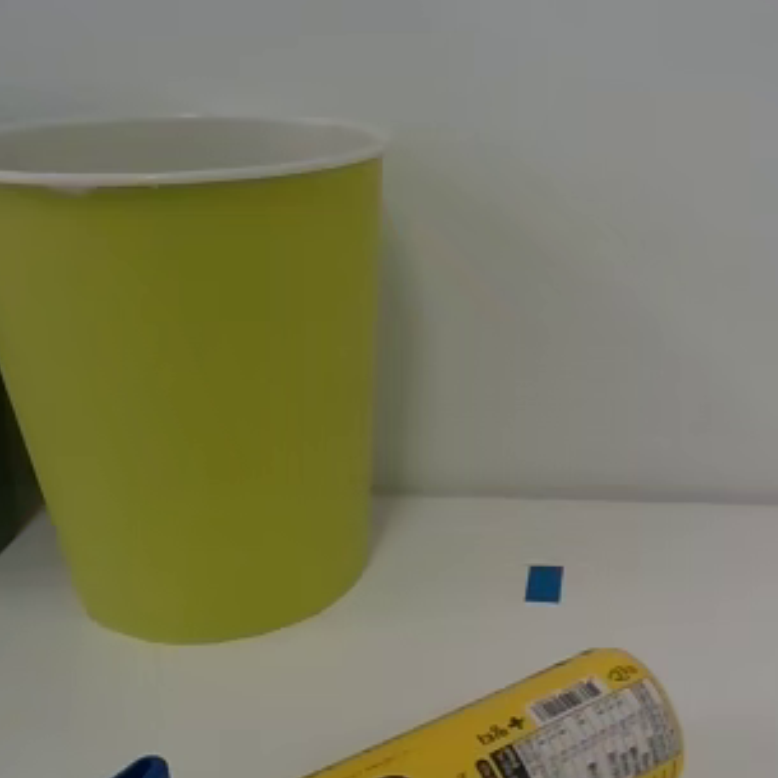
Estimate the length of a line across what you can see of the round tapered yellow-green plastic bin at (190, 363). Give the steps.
Actual span ≈ 28.3 cm
Edge pixels: (158, 118), (158, 638)
Apparent span = 638 - 118 = 520 px
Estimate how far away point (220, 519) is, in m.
0.47
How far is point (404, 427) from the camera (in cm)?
64.3
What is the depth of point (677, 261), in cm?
58.6
